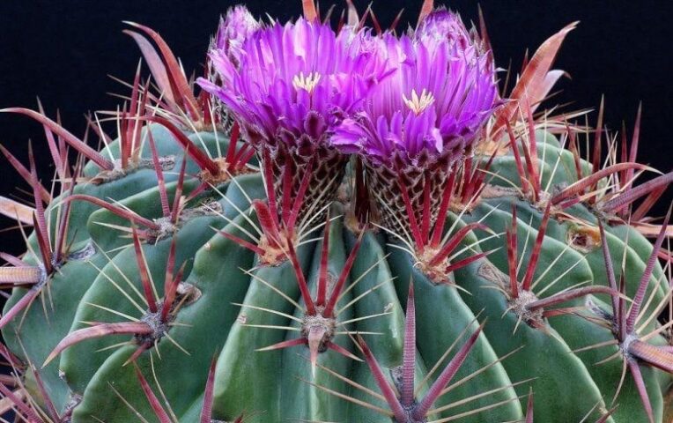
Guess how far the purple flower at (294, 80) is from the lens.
Looks like 27.3 cm.
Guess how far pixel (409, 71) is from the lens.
Looks like 27.7 cm.
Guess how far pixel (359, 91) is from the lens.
Looks like 27.2 cm.
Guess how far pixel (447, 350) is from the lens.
Looks like 27.5 cm.
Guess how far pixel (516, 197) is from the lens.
Looks like 31.5 cm.
